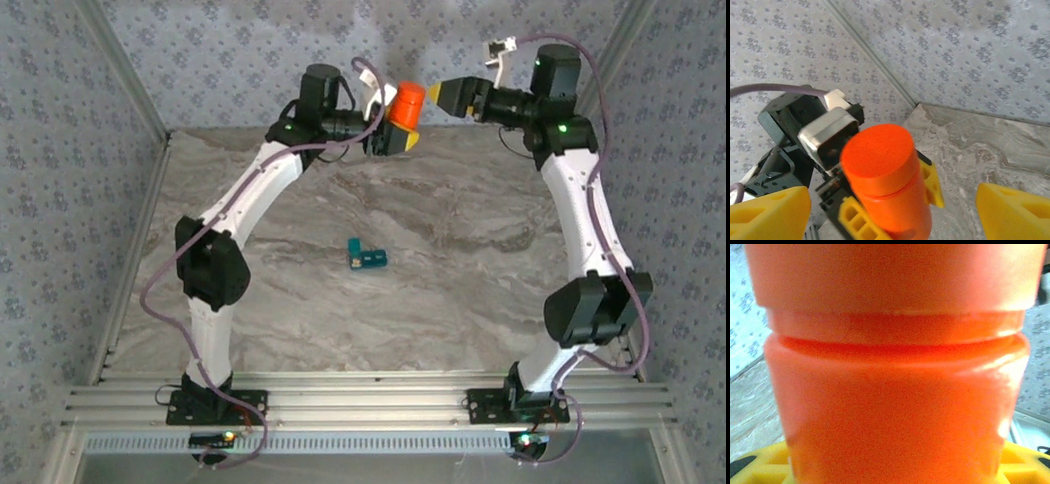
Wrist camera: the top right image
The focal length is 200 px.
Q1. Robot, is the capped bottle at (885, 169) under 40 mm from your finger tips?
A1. yes

